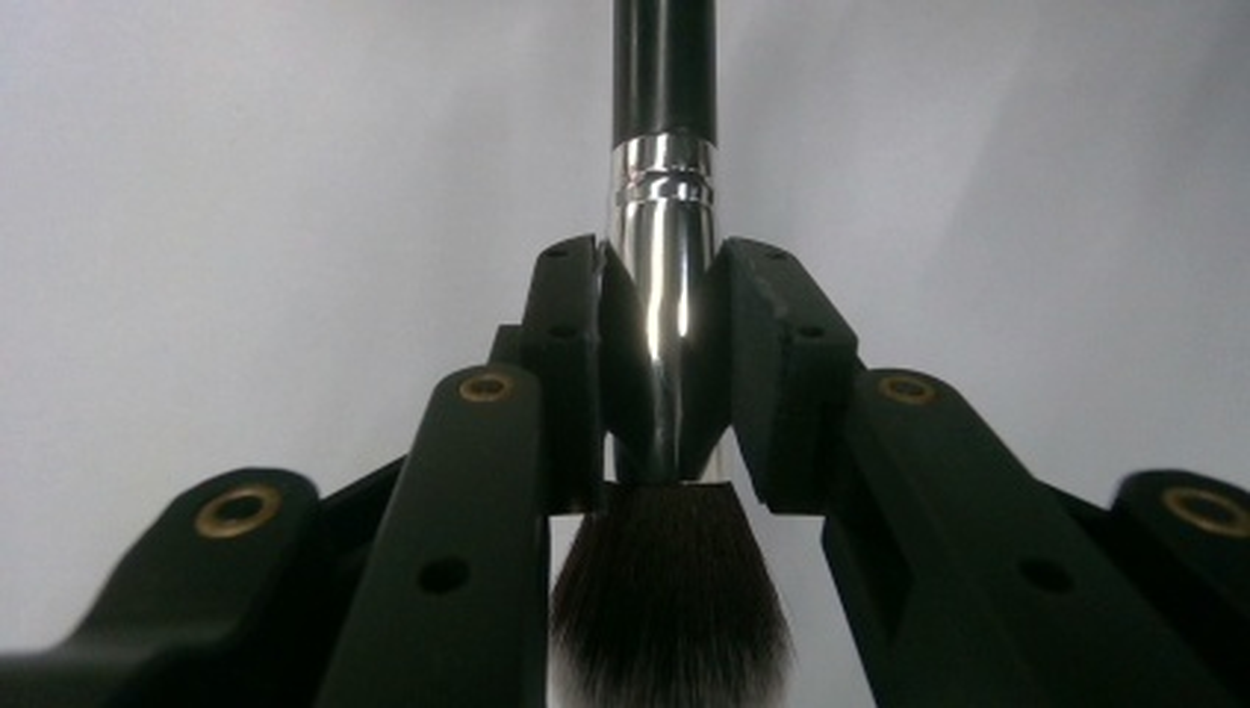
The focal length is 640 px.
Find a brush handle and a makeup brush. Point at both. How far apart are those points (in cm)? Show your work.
Brush handle: at (653, 45), depth ≈ 8.9 cm
Makeup brush: at (670, 635), depth ≈ 7.3 cm
Gap across the image ≈ 7.5 cm
Depth gap = 8.9 - 7.3 = 1.6 cm
Total distance = √(gap across the image² + depth gap²) = √(7.5² + 1.6²) = 7.7 cm
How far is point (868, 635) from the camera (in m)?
0.069
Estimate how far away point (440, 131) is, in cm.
19.6
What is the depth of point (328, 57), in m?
0.206
